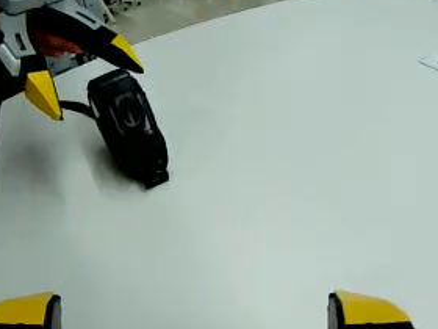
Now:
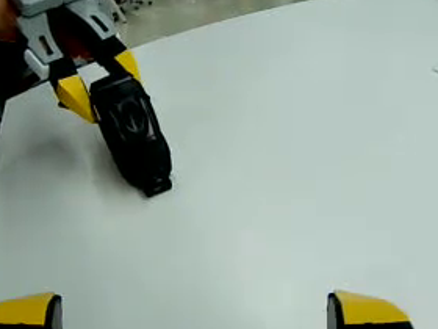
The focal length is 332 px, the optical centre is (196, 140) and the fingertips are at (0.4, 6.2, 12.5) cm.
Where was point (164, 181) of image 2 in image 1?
[162, 173]
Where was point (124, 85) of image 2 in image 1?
[122, 82]
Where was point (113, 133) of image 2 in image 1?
[111, 129]
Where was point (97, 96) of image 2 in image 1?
[96, 92]
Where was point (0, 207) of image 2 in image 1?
[1, 206]
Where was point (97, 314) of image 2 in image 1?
[95, 312]
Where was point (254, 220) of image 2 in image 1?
[248, 211]
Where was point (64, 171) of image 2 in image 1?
[63, 168]
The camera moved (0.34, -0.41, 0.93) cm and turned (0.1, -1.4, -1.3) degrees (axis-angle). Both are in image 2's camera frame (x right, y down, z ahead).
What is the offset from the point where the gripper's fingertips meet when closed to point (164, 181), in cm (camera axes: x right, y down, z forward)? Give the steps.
Match in image 1: (162, 173)
Lens distortion: small
Corrected for the turn = (162, 173) rotated by (-0.1, 1.4, 1.3) degrees = (169, 173)
Parallax in y = 173 - 181 = -8 px, too small to triangulate
Estimated depth: about 27.1 cm
Right of the camera = (x - centre x) * depth / focal length = (164 - 196) * 27.1 / 332 = -2.6 cm
Down from the camera = (y - centre y) * depth / focal length = (181 - 140) * 27.1 / 332 = 3.3 cm
From the fingertips = (right, down, depth) - fingertips = (-2.6, 3.3, 27.1) - (0.4, 6.2, 12.5) = (-3.0, -2.9, 14.6) cm
Would closing now pinch that exact spot? no
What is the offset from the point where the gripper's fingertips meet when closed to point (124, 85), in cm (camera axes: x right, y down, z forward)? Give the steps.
Match in image 1: (122, 82)
Lens distortion: small
Corrected for the turn = (122, 82) rotated by (-0.1, 1.4, 1.3) degrees = (132, 81)
Parallax in x = 132 - 124 = 8 px, too small to triangulate
Estimated depth: about 26.7 cm
Right of the camera: about -6.0 cm
Down from the camera: about -4.6 cm
From the fingertips = (right, down, depth) - fingertips = (-6.0, -4.6, 26.7) - (0.4, 6.2, 12.5) = (-6.4, -10.8, 14.2) cm
Would closing now pinch that exact spot? no
